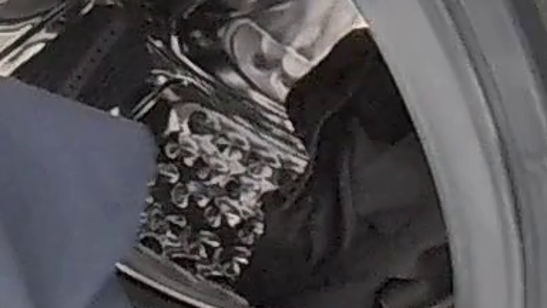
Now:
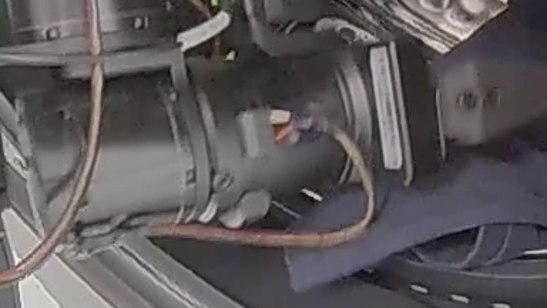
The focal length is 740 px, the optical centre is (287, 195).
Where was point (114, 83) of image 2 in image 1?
moved
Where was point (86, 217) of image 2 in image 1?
moved
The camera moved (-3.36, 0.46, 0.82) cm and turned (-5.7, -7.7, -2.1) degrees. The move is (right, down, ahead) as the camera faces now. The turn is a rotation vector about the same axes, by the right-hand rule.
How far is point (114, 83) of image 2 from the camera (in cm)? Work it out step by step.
In image 1: it moved, so can't triangulate
Depth by eye: about 22.6 cm
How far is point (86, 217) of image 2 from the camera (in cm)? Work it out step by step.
In image 1: it moved, so can't triangulate
Depth by eye: about 22.5 cm
